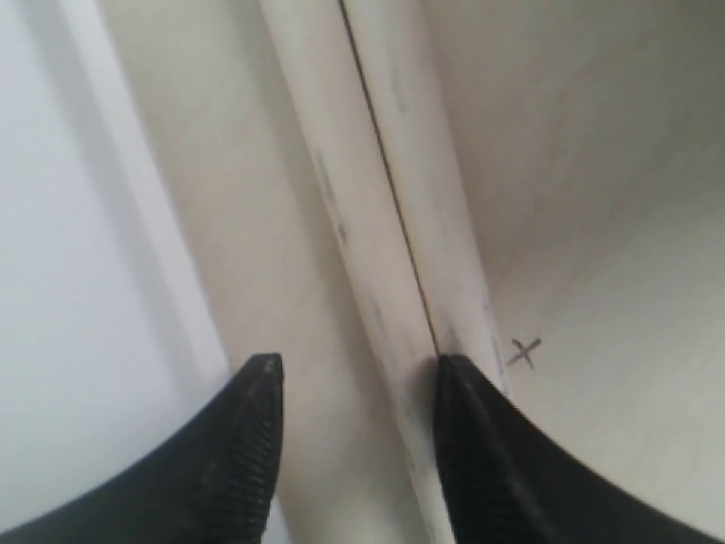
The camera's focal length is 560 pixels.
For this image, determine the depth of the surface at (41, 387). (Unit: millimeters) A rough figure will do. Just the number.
139
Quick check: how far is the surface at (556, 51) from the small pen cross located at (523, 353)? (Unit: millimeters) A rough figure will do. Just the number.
67
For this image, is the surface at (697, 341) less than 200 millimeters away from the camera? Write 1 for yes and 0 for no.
1
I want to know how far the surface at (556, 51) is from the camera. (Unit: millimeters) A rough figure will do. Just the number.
111
